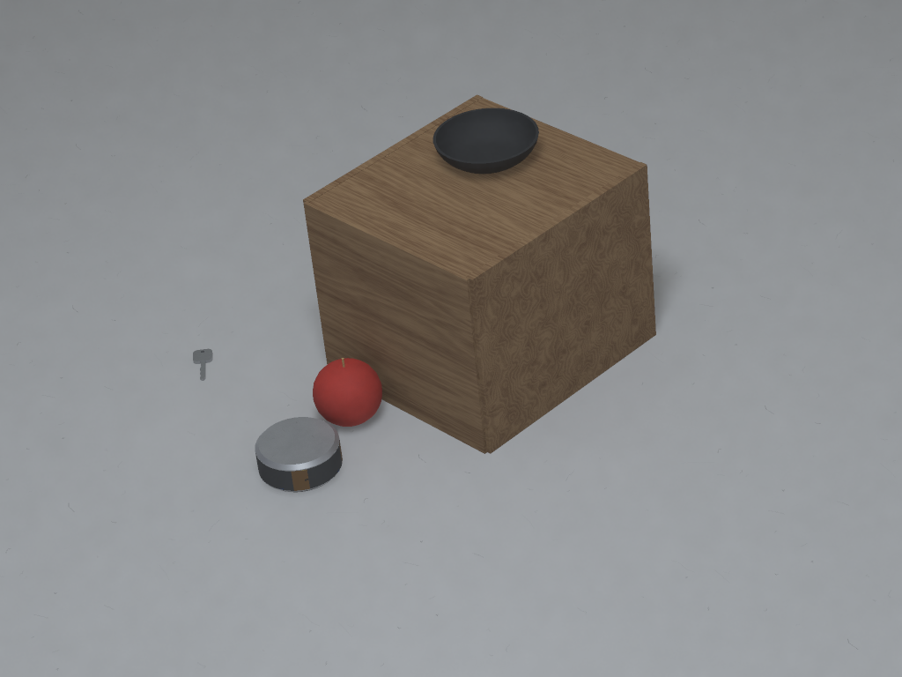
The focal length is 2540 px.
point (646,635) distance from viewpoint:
2.31 m.
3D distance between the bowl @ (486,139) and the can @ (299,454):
0.38 m.
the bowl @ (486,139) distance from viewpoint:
2.62 m.
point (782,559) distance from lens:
2.37 m.
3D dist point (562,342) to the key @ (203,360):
0.41 m.
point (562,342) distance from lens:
2.56 m.
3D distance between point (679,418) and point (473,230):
0.29 m.
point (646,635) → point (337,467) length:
0.39 m.
